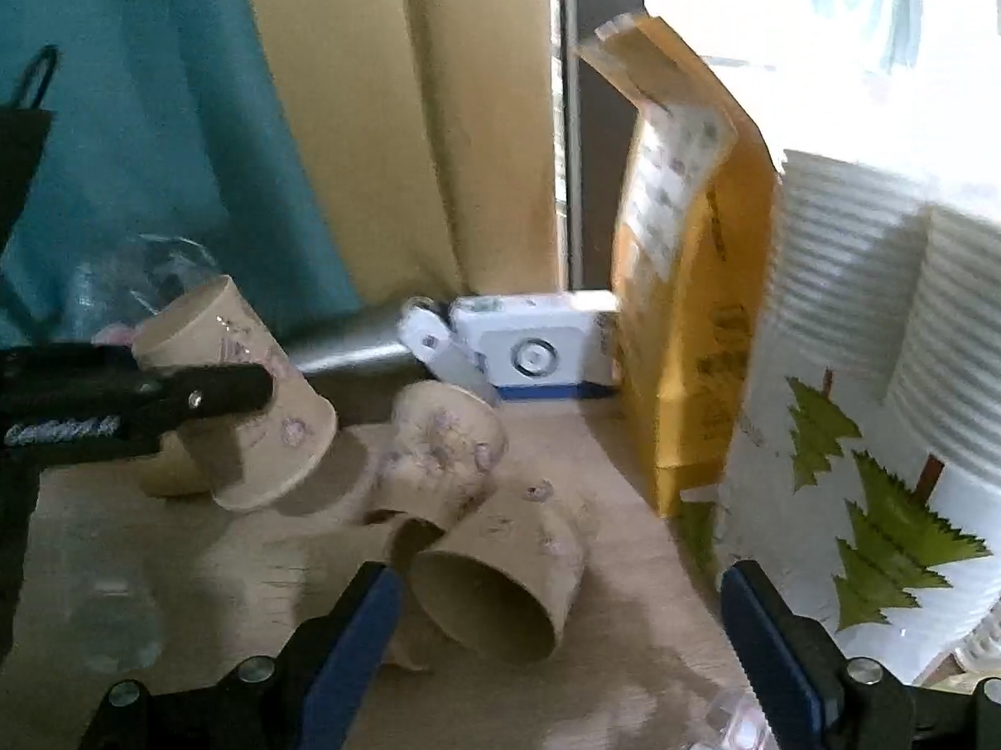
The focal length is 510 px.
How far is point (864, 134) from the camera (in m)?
1.000
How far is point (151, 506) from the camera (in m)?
0.300
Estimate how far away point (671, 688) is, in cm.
20.7
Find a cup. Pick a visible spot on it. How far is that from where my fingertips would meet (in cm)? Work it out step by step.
Where the fingertips would meet: at (563, 572), depth ≈ 12.9 cm
Cup: at (449, 438), depth ≈ 25.9 cm
Forward = object depth − fingertip depth = 25.9 − 12.9 = 13.0 cm
Right of the fingertips ≈ -5.7 cm
Down from the fingertips ≈ -3.3 cm
Total distance = √(forward² + right² + down²) = √(13.0² + (-5.7)² + (-3.3)²) = 14.6 cm
